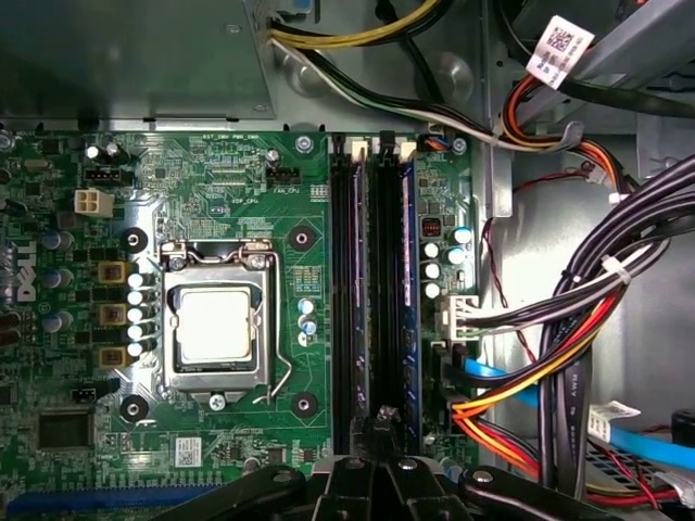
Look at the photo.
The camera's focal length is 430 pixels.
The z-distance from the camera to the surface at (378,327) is 0.193 meters.
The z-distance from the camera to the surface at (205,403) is 0.191 meters.
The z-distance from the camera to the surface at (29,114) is 0.194 meters.
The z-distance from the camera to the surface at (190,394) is 0.188 meters.
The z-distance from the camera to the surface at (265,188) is 0.196 meters.
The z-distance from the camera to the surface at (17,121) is 0.198 meters.
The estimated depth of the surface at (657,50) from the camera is 0.120 meters.
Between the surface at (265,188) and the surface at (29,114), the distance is 0.113 meters.
